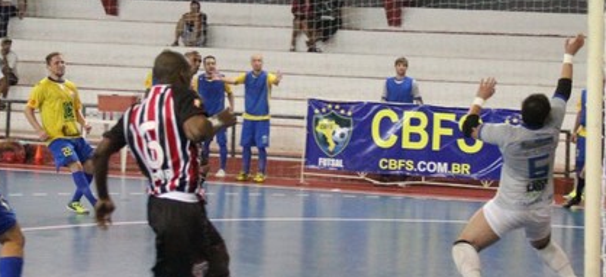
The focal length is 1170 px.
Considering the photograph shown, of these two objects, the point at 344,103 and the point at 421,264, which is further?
the point at 344,103

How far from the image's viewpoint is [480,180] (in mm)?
17525

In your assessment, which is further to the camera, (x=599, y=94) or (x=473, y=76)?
(x=473, y=76)

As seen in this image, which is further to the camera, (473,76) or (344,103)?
(473,76)

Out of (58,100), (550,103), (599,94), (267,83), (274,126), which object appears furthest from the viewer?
(274,126)

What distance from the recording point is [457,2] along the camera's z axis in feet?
76.7

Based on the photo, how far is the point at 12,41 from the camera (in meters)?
23.5

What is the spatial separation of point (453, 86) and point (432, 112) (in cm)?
371

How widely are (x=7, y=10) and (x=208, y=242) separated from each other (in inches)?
730

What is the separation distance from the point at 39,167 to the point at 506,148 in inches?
462

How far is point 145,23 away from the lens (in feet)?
78.9

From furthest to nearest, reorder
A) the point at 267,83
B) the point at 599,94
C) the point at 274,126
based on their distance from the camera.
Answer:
the point at 274,126 > the point at 267,83 > the point at 599,94

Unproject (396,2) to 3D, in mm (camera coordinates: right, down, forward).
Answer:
(1841, -2683, 22943)

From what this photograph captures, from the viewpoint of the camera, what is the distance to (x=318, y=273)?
32.9 ft

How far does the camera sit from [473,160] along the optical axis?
17367 mm

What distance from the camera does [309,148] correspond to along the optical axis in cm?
1829

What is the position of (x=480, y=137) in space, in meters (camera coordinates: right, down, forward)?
(1.36, -0.01, 8.94)

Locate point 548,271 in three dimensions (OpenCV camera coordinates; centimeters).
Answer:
(223, 121, 1058)

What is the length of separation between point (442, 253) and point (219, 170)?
25.4 feet

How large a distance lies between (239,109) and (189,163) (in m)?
14.9

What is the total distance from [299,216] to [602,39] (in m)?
7.17

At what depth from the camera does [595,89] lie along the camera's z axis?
7017 millimetres

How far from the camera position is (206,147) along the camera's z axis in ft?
59.7
